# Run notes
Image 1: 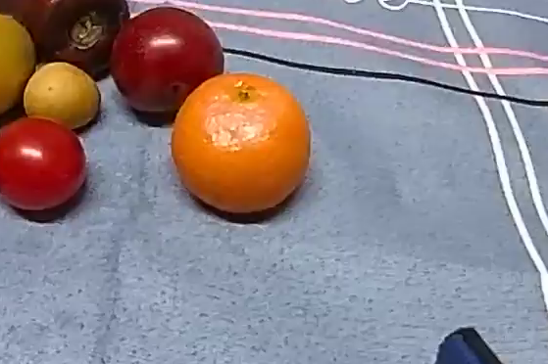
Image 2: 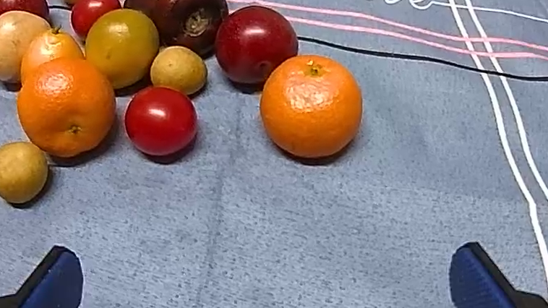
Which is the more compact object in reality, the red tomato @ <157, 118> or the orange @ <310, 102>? the red tomato
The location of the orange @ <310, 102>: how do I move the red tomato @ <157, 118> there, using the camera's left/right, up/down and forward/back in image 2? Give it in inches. right by 2.5 inches / up by 0.3 inches / forward by 0.0 inches
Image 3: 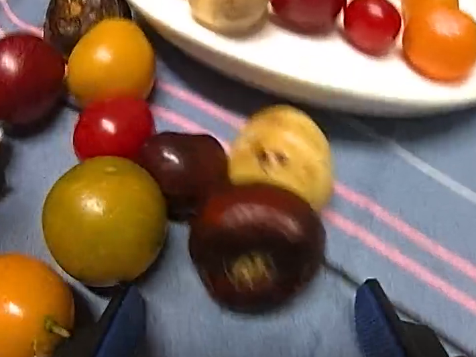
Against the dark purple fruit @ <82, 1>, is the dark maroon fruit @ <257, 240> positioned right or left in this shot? right
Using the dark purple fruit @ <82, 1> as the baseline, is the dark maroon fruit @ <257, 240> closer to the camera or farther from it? closer
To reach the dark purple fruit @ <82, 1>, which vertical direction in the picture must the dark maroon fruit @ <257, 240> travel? up
